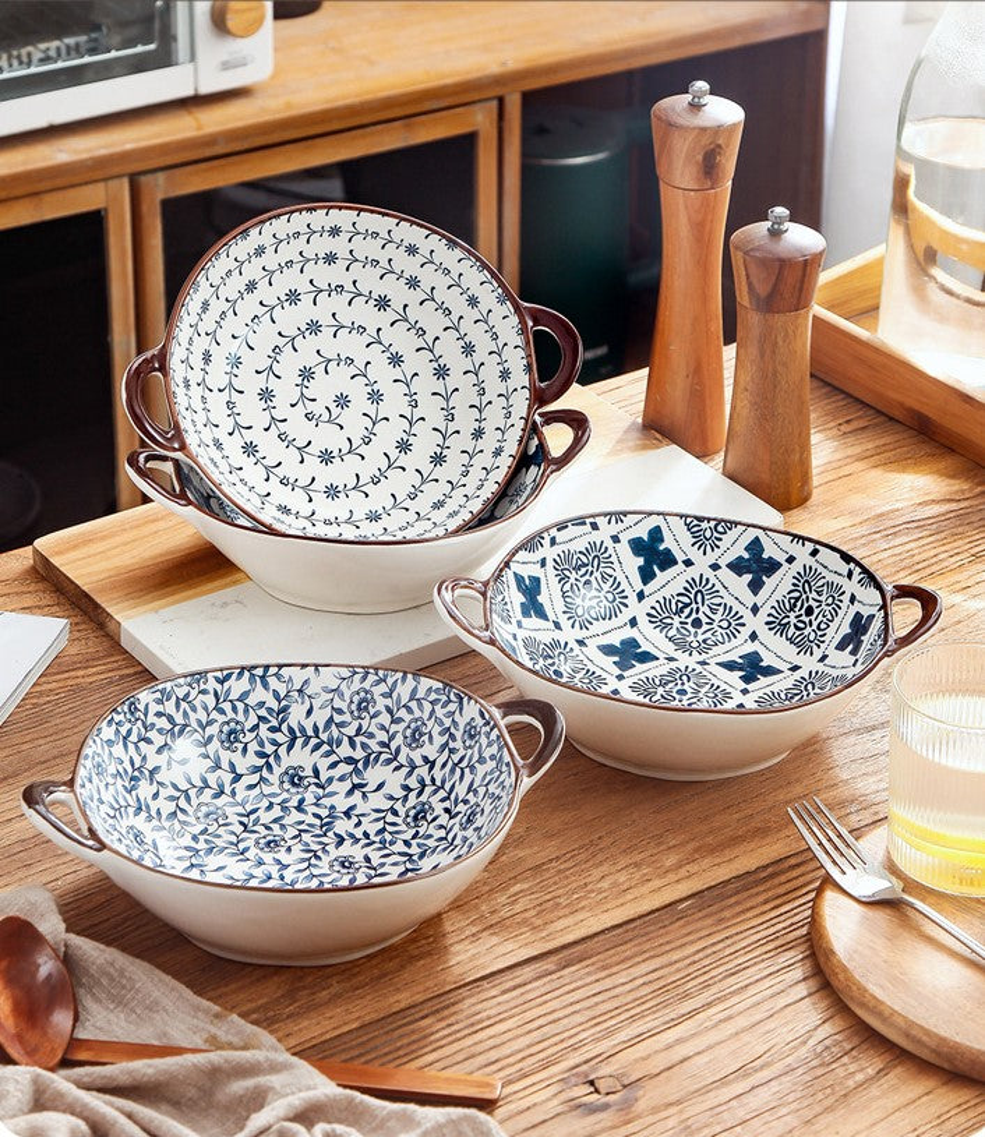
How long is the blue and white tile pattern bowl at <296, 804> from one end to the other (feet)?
0.8 feet
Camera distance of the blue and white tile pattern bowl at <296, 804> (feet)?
4.2 feet
